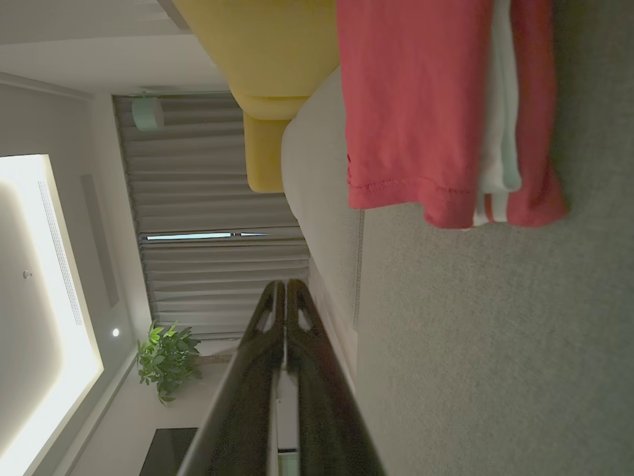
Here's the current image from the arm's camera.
Distance (the spot at pixel (509, 301), the garment seen at (420, 106)): 0.101 m
estimated depth of the garment seen at (420, 106): 0.163 m
range to the spot at pixel (628, 153): 0.115 m
closer one (the spot at pixel (325, 251), the spot at pixel (96, 35)): The spot at pixel (325, 251)
range delta the spot at pixel (55, 48) minus the spot at pixel (509, 301): 1.439 m
